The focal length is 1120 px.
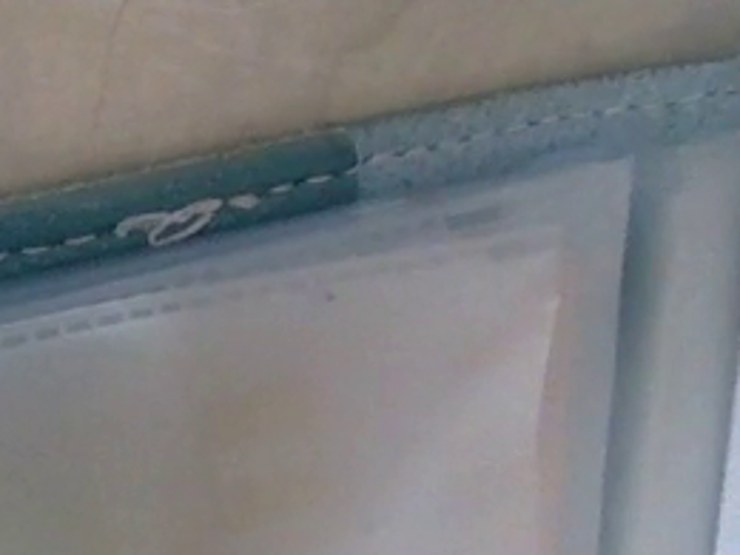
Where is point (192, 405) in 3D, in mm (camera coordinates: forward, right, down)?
(79, -13, 9)

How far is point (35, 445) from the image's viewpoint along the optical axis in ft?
0.24

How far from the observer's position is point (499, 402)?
0.307 feet

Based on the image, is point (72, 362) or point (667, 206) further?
point (667, 206)

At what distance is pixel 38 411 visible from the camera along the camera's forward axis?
74 millimetres

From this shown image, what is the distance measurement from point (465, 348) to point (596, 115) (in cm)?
2.1

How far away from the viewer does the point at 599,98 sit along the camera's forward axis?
9.5cm

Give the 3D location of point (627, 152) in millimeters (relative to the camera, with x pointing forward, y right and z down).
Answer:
(96, 20, -10)

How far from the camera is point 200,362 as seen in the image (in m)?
0.08

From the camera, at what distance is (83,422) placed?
2.97 inches

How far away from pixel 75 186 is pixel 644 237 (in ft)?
0.16

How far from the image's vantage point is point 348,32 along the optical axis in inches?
3.35

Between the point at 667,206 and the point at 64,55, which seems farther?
the point at 667,206

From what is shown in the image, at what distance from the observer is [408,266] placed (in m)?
0.09

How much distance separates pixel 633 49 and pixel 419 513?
0.04m

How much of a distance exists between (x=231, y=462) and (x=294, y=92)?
1.08 inches

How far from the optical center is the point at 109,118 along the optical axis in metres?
0.08

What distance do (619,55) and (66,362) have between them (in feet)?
0.17

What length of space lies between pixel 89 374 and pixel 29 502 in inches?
0.40

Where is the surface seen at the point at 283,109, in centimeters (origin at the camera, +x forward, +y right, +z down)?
(8.4, -0.7, -1.2)
